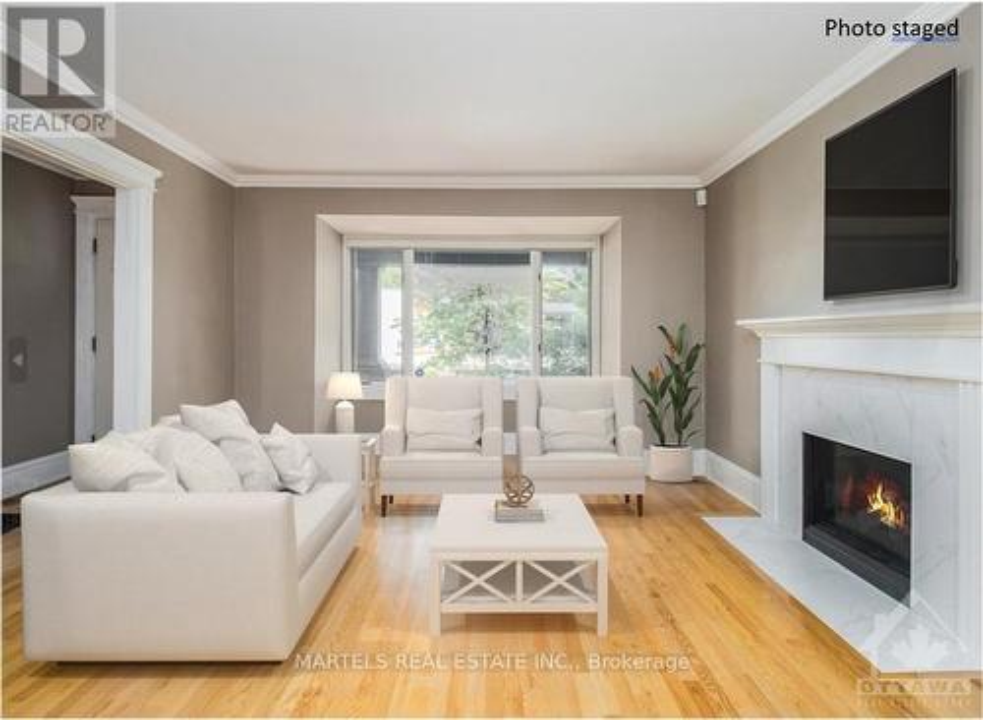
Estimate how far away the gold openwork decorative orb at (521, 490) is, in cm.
346.2
